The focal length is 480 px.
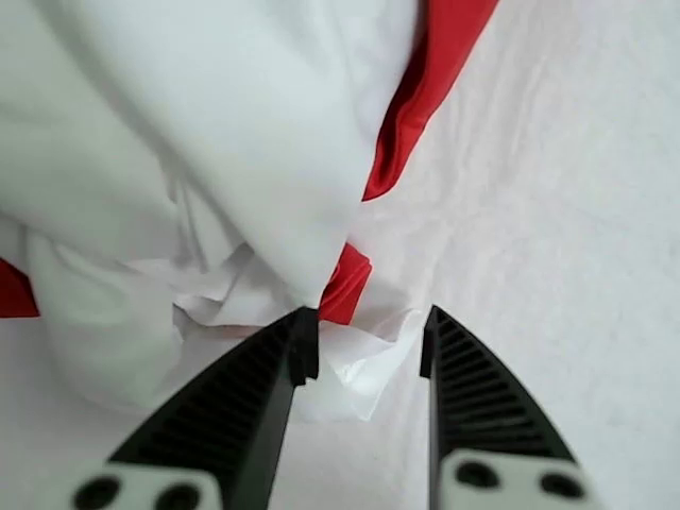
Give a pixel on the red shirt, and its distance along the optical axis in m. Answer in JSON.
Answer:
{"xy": [437, 74], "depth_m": 0.113}

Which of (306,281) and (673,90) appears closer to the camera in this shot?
(306,281)

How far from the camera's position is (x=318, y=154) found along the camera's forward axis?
10.6 centimetres

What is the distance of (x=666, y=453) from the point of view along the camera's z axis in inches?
8.10

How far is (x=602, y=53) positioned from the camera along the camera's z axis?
14.3 cm

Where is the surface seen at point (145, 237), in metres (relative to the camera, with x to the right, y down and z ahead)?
(-0.043, -0.004, 0.107)

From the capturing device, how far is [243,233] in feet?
0.330

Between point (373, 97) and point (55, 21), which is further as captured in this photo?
point (373, 97)

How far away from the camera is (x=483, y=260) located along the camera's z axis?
0.170 metres

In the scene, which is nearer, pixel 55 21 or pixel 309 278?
pixel 55 21

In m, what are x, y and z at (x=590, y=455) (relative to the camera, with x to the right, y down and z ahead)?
(0.107, 0.086, 0.206)

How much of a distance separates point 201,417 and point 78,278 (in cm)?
5.1

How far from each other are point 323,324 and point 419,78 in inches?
3.19

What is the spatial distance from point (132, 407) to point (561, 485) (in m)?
0.104

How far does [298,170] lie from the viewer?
0.340ft

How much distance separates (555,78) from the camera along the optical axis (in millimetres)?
146

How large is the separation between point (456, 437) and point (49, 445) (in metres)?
0.197

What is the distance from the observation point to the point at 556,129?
0.498ft

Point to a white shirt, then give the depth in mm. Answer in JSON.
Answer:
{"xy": [214, 128], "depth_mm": 91}
